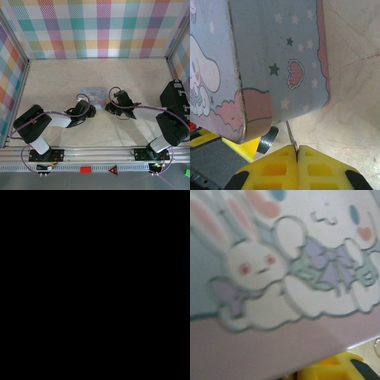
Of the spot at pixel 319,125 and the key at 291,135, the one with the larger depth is the key at 291,135.
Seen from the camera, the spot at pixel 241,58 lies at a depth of 2.7 inches.
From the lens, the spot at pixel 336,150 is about 4.9 inches away.
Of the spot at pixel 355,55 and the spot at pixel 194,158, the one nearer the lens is the spot at pixel 355,55.
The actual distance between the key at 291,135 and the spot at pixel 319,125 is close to 1.5 inches.
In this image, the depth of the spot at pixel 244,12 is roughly 2.7 inches.
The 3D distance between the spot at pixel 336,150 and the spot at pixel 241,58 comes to 4.0 inches.
